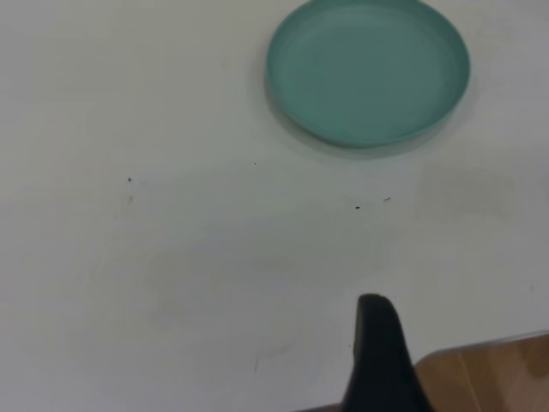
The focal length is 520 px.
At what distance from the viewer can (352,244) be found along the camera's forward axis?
0.453m

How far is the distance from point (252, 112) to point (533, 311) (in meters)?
0.305

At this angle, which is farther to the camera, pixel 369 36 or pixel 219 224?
pixel 369 36

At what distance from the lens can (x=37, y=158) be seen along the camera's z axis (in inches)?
19.83

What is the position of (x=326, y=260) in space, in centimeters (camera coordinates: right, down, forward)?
(3.9, 4.1, 44.8)

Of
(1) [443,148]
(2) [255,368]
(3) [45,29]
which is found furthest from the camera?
(3) [45,29]

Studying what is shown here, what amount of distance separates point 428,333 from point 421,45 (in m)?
0.300

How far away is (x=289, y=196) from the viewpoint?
47.6 centimetres

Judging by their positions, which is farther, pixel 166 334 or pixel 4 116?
pixel 4 116

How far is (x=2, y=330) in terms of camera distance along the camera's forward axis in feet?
1.409

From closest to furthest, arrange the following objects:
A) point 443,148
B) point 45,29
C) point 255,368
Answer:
point 255,368
point 443,148
point 45,29

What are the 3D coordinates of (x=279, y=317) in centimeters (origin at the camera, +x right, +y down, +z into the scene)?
(-0.1, 8.5, 42.7)

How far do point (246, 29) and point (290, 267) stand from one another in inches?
10.88

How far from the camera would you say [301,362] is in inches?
16.17

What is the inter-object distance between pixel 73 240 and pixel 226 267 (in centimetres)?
13.8

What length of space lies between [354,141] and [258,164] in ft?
0.309

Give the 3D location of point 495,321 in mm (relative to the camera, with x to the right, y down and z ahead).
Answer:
(170, 87, 420)

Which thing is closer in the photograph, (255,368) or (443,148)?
(255,368)

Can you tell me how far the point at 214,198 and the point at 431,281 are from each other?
0.663 feet

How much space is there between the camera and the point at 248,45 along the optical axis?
0.558 meters

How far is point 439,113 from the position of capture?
19.82 inches

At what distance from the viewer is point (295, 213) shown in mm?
468

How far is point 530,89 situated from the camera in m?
0.522
